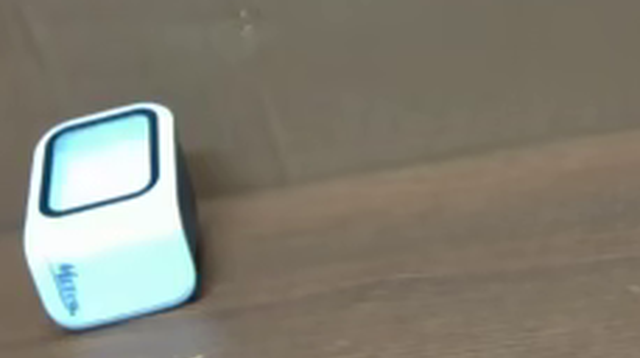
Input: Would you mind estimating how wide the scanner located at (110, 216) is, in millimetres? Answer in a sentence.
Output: The width of the scanner located at (110, 216) is 93 mm.
